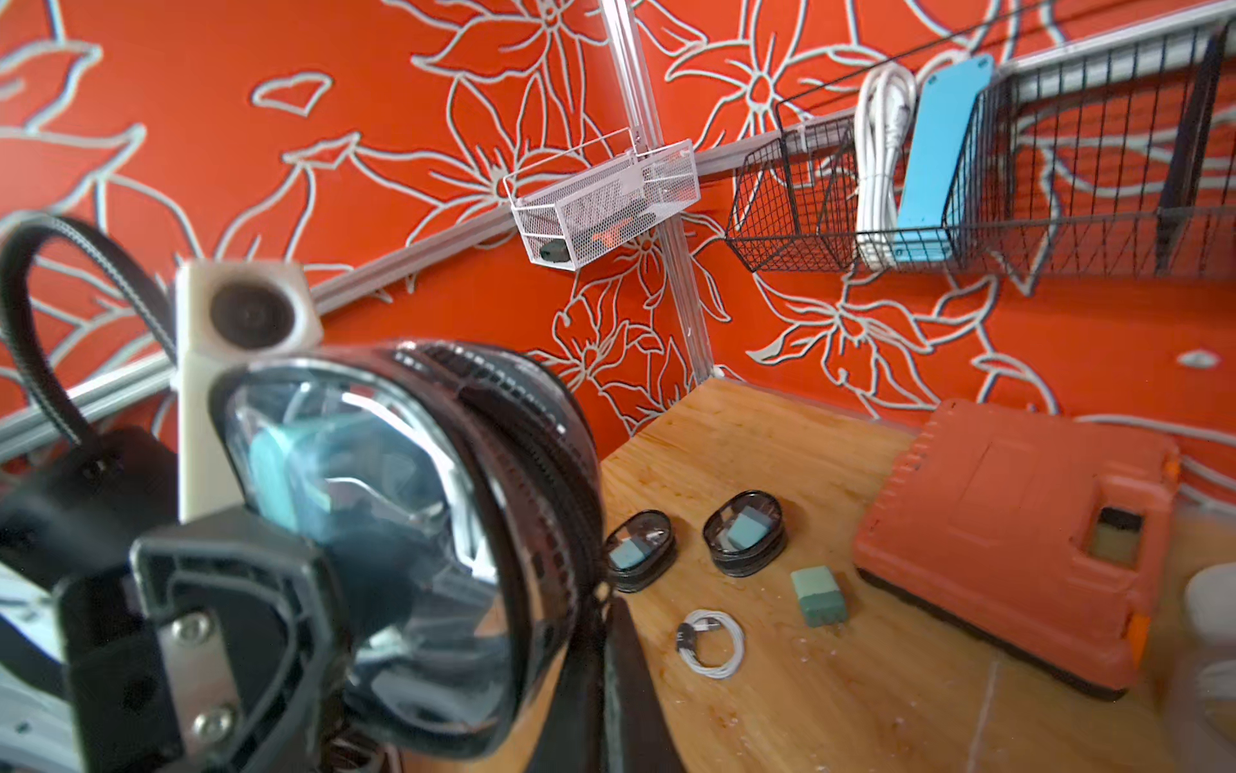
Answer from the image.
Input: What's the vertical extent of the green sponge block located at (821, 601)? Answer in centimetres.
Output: Around 2.7 cm.
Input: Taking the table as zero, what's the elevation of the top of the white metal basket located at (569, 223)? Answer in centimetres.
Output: Around 42.1 cm.
